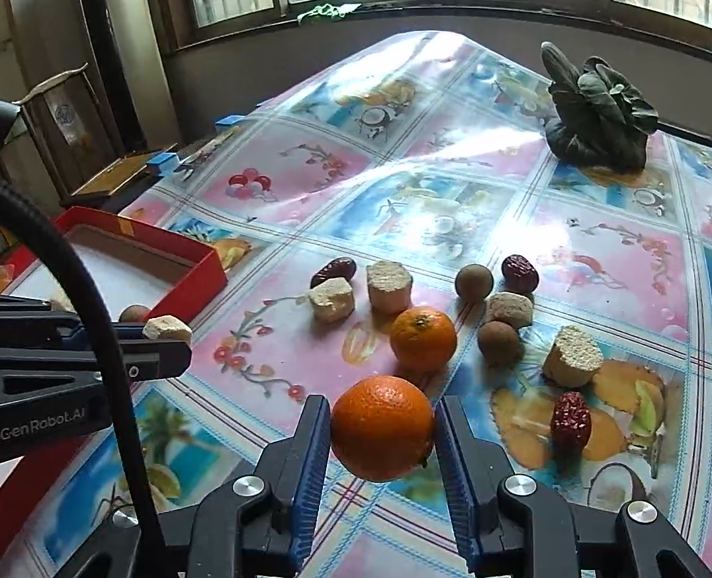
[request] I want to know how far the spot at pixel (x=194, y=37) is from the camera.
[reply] 173.0 centimeters
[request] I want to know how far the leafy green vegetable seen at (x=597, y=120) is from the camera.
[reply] 34.5 centimeters
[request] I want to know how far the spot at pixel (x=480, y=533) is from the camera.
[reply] 6.4 centimeters
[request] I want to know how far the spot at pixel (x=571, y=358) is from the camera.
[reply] 17.8 centimeters
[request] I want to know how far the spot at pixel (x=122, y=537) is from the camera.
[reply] 5.6 centimeters
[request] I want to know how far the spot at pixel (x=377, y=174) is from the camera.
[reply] 38.3 centimeters
